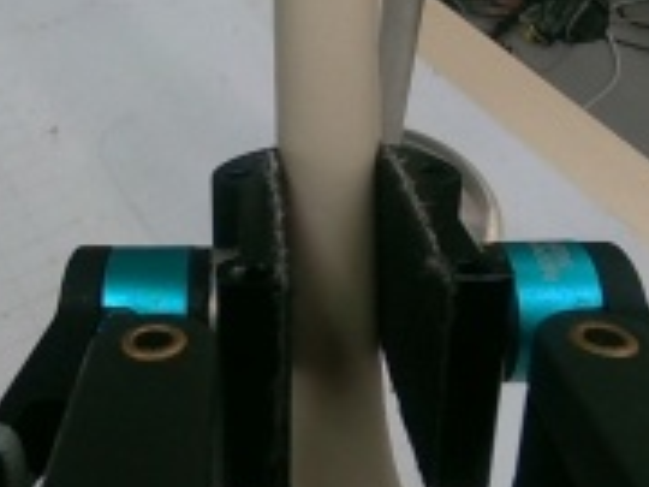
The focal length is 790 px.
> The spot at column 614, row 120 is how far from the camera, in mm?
About 1467 mm
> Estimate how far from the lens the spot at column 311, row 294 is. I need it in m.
About 0.108 m
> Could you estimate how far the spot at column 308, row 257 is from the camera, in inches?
About 4.3 in
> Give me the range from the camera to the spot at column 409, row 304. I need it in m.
About 0.090 m
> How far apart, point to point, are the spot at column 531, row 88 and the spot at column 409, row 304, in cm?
About 49.9 cm
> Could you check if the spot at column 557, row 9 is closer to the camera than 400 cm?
Yes
